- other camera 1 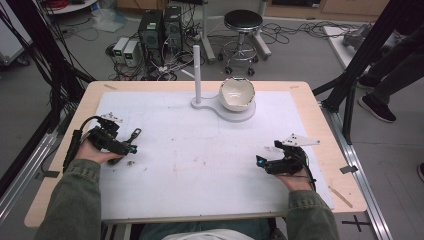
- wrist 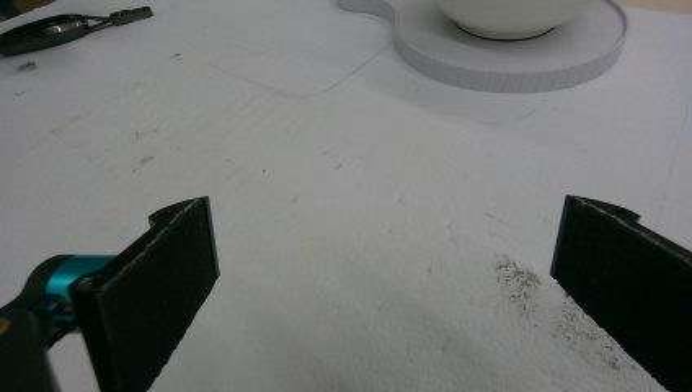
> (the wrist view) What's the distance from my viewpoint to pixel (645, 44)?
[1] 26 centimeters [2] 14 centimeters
1
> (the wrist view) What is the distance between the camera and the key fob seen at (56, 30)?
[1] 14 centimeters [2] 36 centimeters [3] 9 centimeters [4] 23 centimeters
2
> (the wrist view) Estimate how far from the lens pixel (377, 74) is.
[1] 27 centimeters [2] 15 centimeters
1
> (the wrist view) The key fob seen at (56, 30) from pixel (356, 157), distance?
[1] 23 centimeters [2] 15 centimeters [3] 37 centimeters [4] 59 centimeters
3
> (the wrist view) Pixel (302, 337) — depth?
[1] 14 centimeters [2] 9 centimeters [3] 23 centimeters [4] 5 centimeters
1
